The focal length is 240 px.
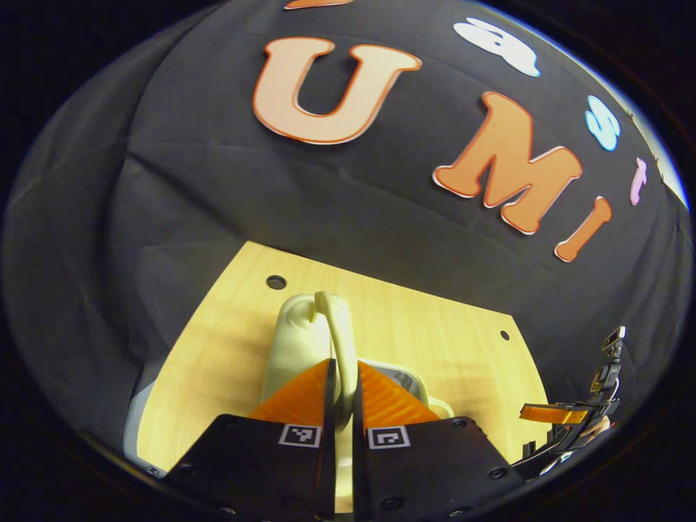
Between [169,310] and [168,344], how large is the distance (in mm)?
222

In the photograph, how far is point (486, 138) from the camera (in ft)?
1.183

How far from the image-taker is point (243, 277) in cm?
61.0

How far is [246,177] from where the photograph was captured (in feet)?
1.658

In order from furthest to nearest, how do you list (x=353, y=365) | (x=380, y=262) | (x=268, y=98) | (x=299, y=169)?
(x=380, y=262) > (x=299, y=169) > (x=268, y=98) > (x=353, y=365)

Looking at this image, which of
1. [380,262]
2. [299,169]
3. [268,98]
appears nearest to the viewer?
[268,98]

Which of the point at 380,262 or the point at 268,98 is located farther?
the point at 380,262

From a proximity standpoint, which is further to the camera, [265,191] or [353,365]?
[265,191]

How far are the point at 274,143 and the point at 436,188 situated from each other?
384mm

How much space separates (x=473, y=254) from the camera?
1.915 ft

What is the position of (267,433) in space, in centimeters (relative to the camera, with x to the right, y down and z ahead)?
(-3.0, 7.3, 5.9)

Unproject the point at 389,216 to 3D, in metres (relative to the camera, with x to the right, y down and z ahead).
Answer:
(0.104, -0.126, 0.562)

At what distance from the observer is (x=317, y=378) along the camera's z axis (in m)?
0.117

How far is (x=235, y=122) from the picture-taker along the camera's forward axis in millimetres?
392

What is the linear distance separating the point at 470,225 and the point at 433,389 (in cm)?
46.2

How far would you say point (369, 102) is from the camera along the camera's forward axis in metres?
0.353

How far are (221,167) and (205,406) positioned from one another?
0.596 metres

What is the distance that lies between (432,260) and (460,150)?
35.7 centimetres

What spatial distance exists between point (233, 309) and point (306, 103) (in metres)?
0.554

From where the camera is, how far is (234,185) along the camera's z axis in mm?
521

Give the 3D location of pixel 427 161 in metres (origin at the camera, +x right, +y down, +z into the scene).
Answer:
(0.169, -0.241, 0.432)

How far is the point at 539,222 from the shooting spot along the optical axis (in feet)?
1.527

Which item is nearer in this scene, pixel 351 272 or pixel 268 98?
pixel 268 98
